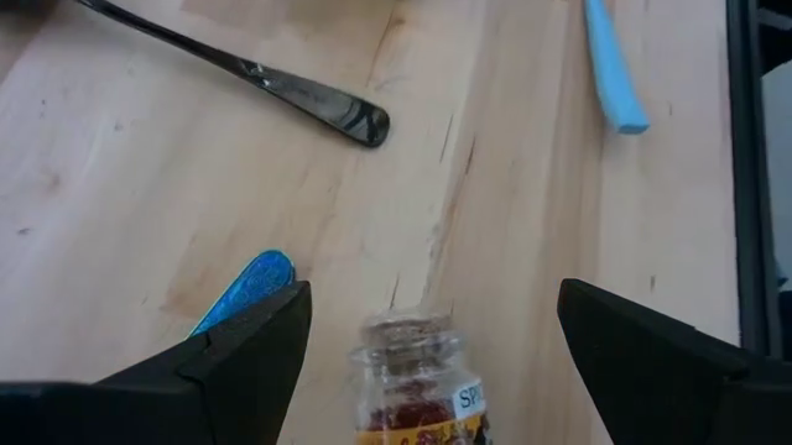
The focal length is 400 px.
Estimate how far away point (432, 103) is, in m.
0.181
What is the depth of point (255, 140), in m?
0.162
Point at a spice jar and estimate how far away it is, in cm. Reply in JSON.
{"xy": [422, 406], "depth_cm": 10.7}
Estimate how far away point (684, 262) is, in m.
0.178
